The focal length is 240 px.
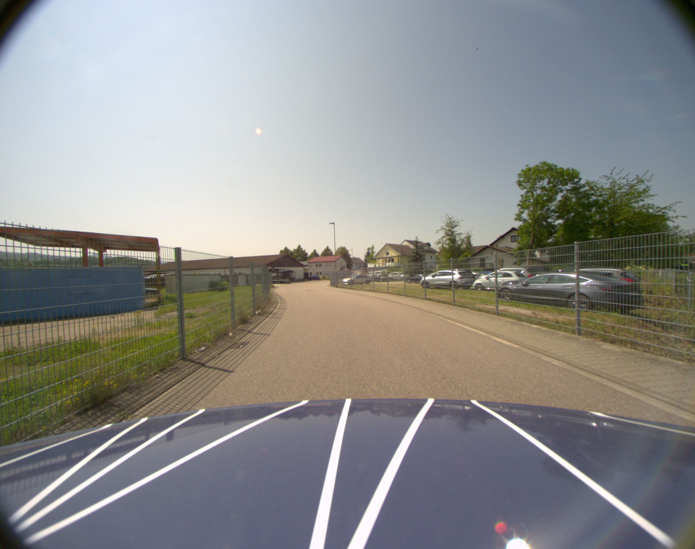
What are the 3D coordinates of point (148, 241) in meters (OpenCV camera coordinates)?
(-13.50, -2.41, 16.42)

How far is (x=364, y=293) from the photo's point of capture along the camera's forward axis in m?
19.9

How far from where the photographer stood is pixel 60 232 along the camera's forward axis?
14.1 metres

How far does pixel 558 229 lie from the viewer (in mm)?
38099

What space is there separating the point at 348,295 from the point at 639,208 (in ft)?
131

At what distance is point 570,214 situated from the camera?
115 feet

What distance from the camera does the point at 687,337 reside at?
7.03 meters

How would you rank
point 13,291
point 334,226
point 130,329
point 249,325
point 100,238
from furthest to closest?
1. point 334,226
2. point 100,238
3. point 13,291
4. point 130,329
5. point 249,325

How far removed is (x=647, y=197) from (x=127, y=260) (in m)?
45.9

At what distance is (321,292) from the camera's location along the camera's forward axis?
73.6ft

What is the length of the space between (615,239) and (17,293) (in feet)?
169

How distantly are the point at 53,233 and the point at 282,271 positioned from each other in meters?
37.1

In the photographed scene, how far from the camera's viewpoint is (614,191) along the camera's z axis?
1218 inches

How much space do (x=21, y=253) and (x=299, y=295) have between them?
17470 millimetres

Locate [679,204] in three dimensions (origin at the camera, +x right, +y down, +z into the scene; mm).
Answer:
(38095, -8395, 28134)

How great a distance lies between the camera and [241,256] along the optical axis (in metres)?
65.6

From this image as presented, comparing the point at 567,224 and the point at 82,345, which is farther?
the point at 567,224

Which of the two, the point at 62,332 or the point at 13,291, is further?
the point at 13,291

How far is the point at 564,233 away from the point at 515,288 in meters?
37.0

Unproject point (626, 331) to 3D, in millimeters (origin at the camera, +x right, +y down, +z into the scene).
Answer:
(7579, 1476, 6662)

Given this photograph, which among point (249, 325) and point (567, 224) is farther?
point (567, 224)

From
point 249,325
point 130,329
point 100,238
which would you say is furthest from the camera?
point 100,238

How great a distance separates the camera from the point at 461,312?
923 cm
